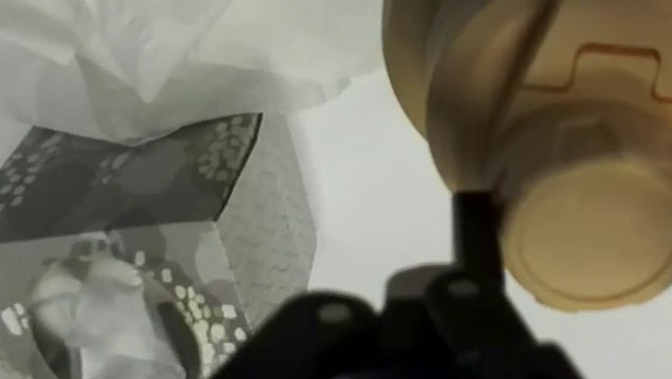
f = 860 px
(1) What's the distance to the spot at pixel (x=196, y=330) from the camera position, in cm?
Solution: 35.4 cm
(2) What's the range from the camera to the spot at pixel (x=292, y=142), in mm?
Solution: 444 mm
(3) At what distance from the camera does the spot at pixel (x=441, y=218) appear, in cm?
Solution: 46.4 cm
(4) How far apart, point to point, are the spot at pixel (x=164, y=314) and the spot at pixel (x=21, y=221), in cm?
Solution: 6.4 cm
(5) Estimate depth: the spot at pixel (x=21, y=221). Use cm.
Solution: 34.7 cm
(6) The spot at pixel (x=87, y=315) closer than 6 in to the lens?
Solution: nope
